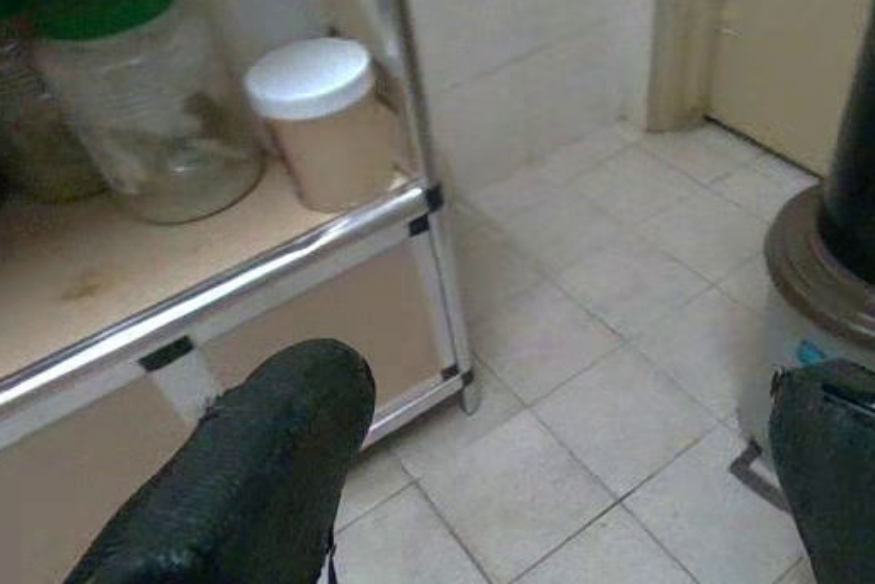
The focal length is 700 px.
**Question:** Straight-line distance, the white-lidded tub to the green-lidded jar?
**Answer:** approx. 154 millimetres

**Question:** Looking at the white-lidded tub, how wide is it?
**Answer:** approx. 102 millimetres

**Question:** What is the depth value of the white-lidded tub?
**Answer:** approx. 608 millimetres

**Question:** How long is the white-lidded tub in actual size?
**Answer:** approx. 156 millimetres

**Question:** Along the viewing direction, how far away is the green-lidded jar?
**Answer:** approx. 592 millimetres

